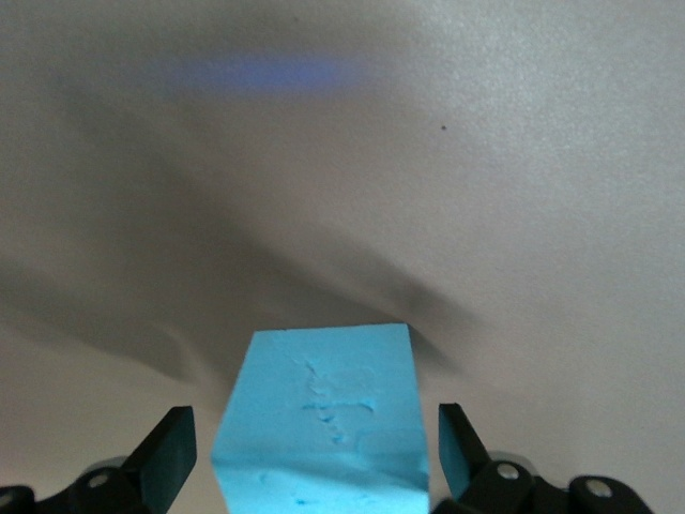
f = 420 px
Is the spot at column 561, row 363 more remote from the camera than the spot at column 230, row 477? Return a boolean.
true
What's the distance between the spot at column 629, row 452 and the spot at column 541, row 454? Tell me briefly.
They're about 4.0 centimetres apart.
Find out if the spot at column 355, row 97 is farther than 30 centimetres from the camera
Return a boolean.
false
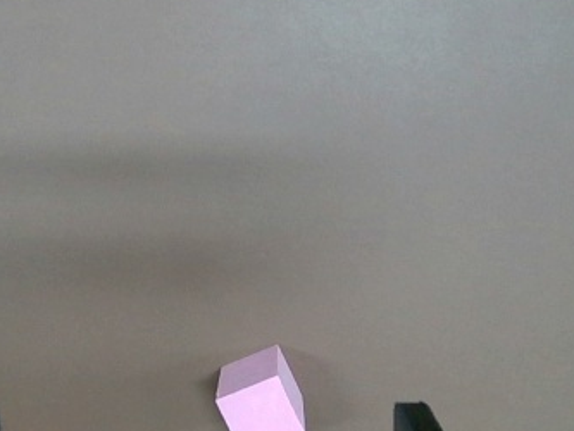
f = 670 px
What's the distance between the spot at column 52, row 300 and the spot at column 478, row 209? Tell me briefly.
They're about 40.4 centimetres apart.
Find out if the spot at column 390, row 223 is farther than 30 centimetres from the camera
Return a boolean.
true
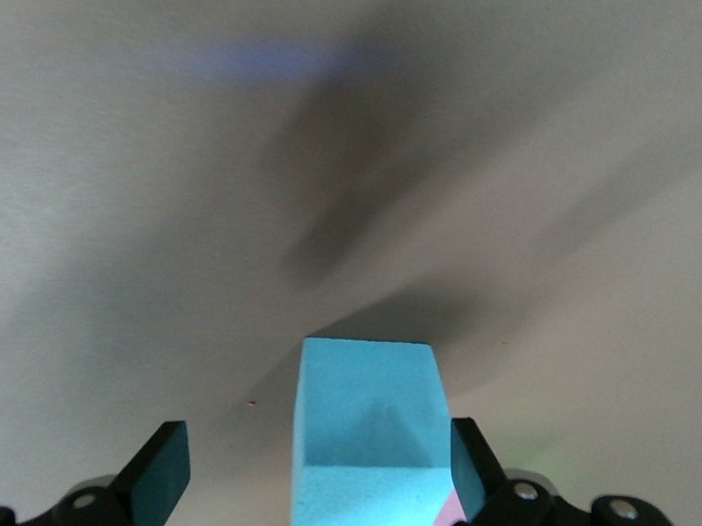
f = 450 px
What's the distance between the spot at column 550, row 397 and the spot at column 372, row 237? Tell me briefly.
They're about 15.0 centimetres apart.
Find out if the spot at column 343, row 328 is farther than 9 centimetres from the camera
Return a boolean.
true
